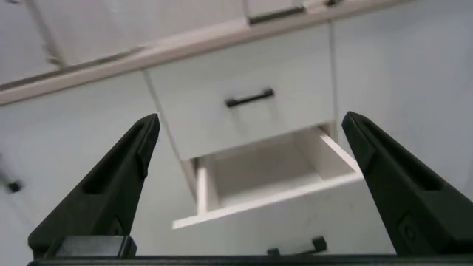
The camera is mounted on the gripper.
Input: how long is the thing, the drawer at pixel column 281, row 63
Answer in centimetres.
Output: Maybe 36.9 cm.
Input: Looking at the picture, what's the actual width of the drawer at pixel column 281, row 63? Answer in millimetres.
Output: Probably around 209 mm.
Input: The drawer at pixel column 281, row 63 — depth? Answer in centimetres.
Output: Estimated at 50.0 cm.
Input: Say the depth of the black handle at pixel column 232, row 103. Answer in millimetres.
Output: Somewhere near 504 mm.
